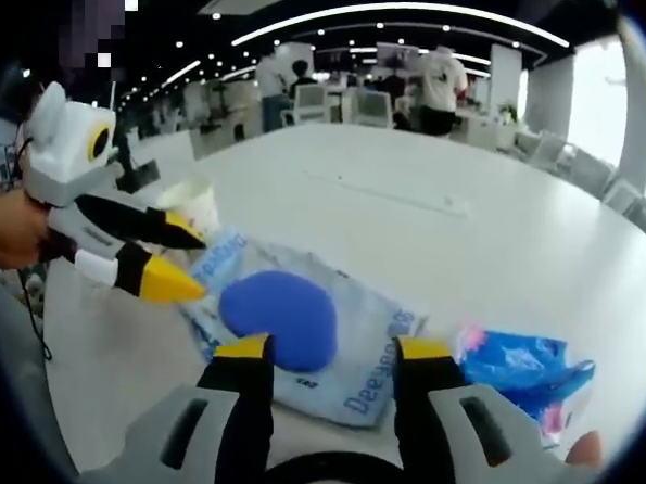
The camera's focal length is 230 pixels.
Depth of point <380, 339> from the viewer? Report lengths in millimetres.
About 152 mm.
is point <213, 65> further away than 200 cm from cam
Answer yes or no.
Yes.
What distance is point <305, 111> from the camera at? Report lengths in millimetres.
About 2503 mm.
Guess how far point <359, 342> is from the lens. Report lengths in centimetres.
About 15.3 cm.
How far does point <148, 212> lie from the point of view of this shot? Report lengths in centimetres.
About 16.3 cm.
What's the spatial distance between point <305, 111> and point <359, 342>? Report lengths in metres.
About 2.899 m.
